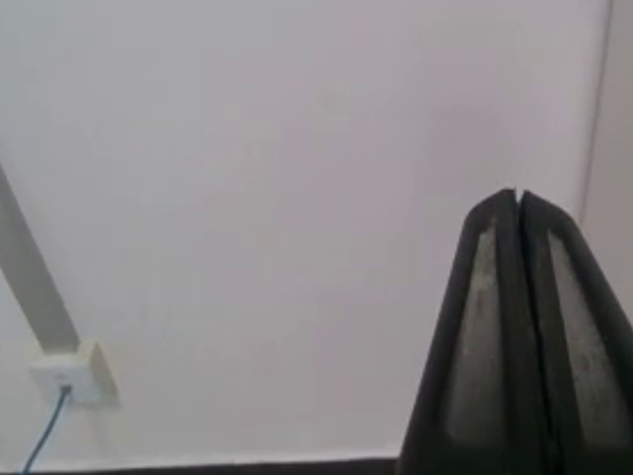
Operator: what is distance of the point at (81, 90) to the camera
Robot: 63.2 centimetres
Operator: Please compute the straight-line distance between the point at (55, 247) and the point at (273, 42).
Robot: 29.7 centimetres
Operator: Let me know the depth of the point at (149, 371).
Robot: 83.7 centimetres
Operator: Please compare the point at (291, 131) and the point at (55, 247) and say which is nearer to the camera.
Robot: the point at (291, 131)
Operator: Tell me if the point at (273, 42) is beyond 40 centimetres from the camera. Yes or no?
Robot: yes
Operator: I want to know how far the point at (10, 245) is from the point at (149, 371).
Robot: 20.0 centimetres
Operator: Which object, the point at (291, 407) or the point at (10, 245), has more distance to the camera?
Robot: the point at (291, 407)
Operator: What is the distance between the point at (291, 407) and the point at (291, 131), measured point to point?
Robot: 36.2 centimetres
